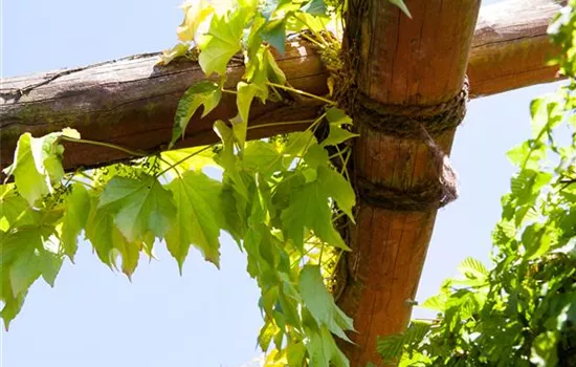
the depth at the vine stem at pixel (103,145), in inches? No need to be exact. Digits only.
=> 63
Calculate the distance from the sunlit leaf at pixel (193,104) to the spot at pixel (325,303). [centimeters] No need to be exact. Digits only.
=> 31
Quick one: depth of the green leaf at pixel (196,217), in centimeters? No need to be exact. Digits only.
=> 162
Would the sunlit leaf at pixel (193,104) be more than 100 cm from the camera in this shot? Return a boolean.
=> true
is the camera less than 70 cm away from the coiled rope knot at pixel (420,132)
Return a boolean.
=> false
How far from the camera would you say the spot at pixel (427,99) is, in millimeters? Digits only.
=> 1534
